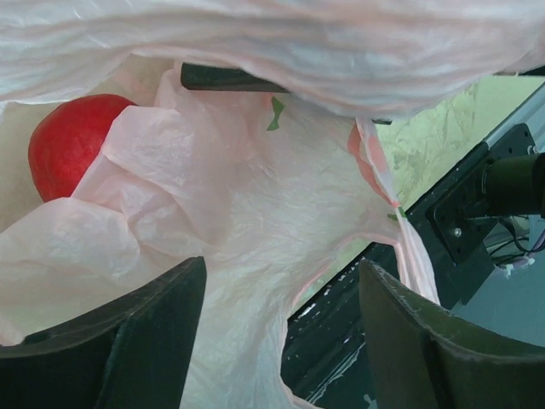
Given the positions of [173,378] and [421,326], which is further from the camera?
[173,378]

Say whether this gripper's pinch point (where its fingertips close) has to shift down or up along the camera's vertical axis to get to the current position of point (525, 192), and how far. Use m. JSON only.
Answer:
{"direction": "up", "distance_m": 0.038}

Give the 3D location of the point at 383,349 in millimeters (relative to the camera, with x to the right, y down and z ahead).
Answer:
(32, 42, 102)

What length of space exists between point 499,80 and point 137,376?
1.617 ft

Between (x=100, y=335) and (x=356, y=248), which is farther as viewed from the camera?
(x=356, y=248)

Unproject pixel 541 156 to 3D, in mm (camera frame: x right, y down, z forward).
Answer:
(257, -46, 329)

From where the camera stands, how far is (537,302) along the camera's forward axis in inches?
16.85

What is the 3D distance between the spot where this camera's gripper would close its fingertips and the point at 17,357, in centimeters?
10.3

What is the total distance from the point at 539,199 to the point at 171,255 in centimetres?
32.9

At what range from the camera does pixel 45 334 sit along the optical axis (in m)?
0.08

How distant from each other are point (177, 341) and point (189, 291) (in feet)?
0.06

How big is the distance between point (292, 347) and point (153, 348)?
0.704 ft

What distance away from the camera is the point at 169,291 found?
0.11 meters

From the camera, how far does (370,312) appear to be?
0.400 feet

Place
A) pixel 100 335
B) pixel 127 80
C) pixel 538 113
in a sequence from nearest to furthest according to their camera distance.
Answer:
pixel 100 335, pixel 127 80, pixel 538 113

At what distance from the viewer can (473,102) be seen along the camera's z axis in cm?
40.2

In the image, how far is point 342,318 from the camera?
311 mm

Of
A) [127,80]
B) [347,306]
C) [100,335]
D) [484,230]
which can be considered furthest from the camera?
[484,230]

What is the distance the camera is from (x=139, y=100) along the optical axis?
25.8 cm

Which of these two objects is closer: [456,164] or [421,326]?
[421,326]

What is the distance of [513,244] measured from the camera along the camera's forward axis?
1.317 ft

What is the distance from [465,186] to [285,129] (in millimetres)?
229

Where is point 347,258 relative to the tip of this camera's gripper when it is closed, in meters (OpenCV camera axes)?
(0.063, 0.022, 0.172)

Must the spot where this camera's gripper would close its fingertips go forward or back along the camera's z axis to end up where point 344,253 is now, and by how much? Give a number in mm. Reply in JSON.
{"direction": "forward", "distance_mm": 170}

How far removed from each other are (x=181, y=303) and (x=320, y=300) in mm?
206

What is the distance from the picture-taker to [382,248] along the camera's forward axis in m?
0.33

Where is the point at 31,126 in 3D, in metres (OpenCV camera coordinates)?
(-0.145, -0.047, 0.231)
